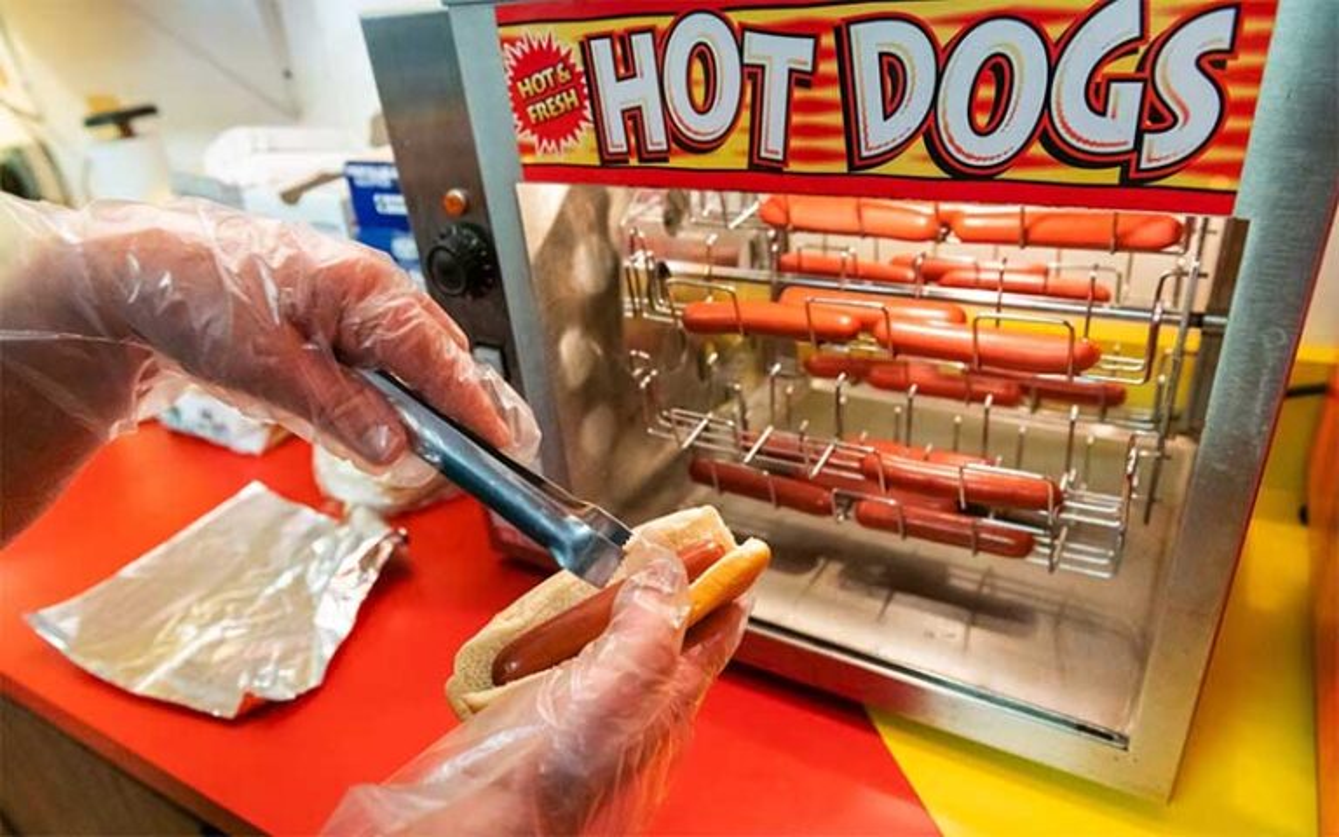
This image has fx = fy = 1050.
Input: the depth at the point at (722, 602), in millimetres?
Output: Close to 414 millimetres.
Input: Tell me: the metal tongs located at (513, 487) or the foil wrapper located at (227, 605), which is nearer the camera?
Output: That's the metal tongs.
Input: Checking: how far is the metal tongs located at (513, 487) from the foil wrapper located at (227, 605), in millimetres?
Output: I get 345 millimetres.
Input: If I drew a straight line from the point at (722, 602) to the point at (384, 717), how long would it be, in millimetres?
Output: The distance is about 258 millimetres.
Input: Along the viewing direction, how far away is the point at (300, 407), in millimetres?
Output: I'd estimate 442 millimetres.
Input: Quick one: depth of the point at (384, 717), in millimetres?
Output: Roughly 577 millimetres.
